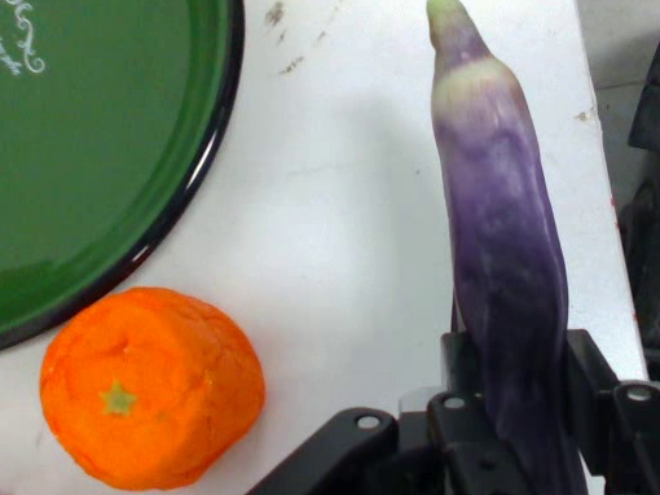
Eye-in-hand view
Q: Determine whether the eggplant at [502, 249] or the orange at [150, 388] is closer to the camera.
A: eggplant
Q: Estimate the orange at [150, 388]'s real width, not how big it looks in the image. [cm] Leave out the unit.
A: 6.6
